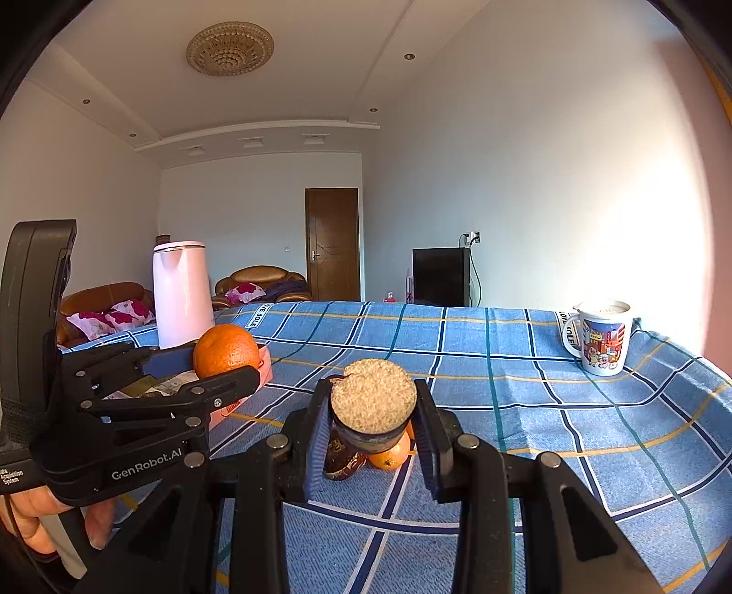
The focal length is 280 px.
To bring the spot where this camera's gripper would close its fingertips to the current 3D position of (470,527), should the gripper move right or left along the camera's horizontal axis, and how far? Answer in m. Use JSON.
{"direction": "right", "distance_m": 0.021}

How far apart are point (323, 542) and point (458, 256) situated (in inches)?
67.84

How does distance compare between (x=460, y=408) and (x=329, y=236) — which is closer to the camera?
(x=460, y=408)

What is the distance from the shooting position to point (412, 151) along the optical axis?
245.6 centimetres

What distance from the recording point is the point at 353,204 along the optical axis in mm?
4509

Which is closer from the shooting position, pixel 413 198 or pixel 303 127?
pixel 413 198

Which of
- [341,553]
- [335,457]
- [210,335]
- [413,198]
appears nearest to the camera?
[341,553]

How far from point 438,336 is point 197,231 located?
15.166 feet

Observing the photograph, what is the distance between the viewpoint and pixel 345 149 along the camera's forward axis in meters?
4.08

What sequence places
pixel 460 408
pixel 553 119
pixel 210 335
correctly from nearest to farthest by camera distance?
1. pixel 210 335
2. pixel 460 408
3. pixel 553 119

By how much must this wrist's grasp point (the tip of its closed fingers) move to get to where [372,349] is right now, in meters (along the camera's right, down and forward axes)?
(0.004, 0.020, 0.331)

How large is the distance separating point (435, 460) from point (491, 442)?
176 millimetres

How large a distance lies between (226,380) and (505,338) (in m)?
0.42

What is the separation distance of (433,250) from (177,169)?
176.41 inches

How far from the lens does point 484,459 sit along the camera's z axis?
0.214 ft

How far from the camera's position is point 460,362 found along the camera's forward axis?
1.301ft

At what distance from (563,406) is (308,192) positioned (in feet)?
15.45

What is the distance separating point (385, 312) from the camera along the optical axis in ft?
1.73

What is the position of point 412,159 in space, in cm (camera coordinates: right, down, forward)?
(43.1, -155.9, 249.6)

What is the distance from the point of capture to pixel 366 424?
96mm

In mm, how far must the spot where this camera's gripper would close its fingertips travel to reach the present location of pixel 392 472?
104

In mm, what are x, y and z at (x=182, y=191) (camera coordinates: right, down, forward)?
(-3110, -2057, 3577)

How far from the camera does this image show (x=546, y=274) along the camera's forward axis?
118.9cm

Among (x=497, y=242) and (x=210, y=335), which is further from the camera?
(x=497, y=242)

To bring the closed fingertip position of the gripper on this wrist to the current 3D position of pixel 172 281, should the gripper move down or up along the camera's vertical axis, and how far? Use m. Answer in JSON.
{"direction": "up", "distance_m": 0.101}

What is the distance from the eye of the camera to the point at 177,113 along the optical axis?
218.8 centimetres

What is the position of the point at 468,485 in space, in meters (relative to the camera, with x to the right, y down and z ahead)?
(0.026, 0.045, 0.060)
